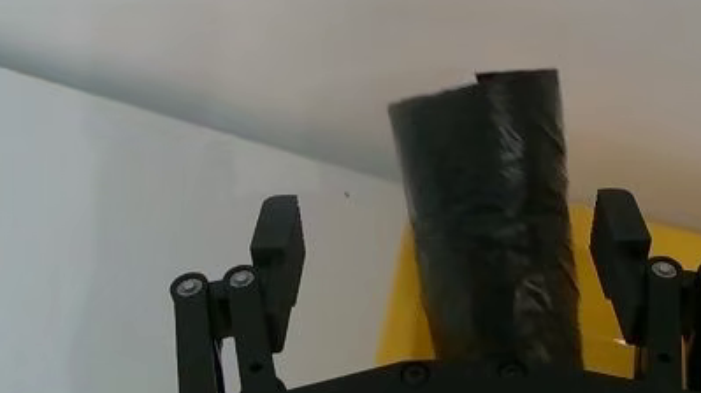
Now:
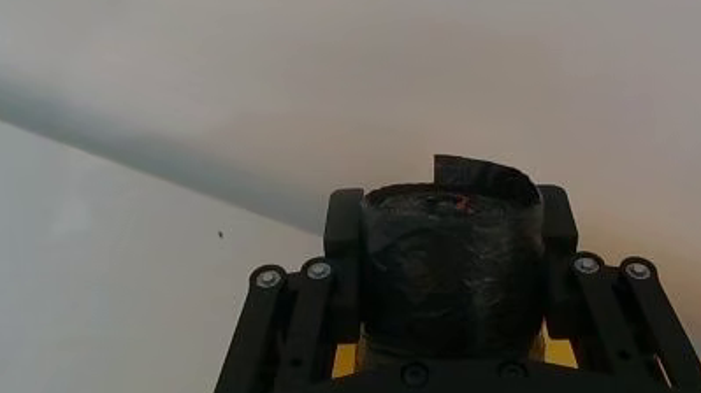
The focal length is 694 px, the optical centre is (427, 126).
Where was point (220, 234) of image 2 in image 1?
[346, 196]
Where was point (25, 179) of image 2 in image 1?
[191, 160]
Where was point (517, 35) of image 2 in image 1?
out of view
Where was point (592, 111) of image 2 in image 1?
[640, 34]
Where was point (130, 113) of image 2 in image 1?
[267, 100]
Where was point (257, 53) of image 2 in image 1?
[363, 26]
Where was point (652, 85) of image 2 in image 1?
[685, 0]
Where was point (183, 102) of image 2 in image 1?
[308, 83]
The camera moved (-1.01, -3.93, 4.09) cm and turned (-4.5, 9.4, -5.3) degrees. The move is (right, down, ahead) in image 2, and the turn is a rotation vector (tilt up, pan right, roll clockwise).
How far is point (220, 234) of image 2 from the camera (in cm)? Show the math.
Match in image 1: (346, 196)
Lens distortion: small
With the camera's turn undone = (346, 196) rotated by (4.5, -9.4, 5.3) degrees = (224, 129)
Disparity in y = 129 - 234 = -105 px
Pixels from centre = 129 - 126 = 3 px
Depth = (focal length * move down - pixels from centre * move ahead) / disparity = (694 * (-3.93) - 3 * 4.09) / (-105) = (-2727.42 - 12.27) / (-105) = -2739.69 / (-105) = 26.1 cm
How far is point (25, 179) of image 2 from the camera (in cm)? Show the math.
Match in image 1: (191, 160)
Lens distortion: small
With the camera's turn undone = (191, 160) rotated by (4.5, -9.4, 5.3) degrees = (55, 77)
Disparity in y = 77 - 179 = -102 px
Pixels from centre = 77 - 126 = -49 px
Depth = (focal length * move down - pixels from centre * move ahead) / disparity = (694 * (-3.93) - (-49) * 4.09) / (-102) = (-2727.42 - (-200.41)) / (-102) = -2527.01 / (-102) = 24.8 cm
